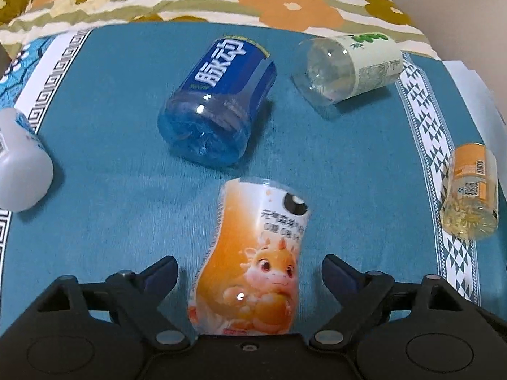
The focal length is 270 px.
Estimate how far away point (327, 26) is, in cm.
58.0
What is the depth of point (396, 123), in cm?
25.1
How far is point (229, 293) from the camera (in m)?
0.120
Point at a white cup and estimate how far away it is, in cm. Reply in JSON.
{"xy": [21, 147], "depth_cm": 14.0}
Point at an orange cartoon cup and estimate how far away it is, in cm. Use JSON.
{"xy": [244, 291], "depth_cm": 11.9}
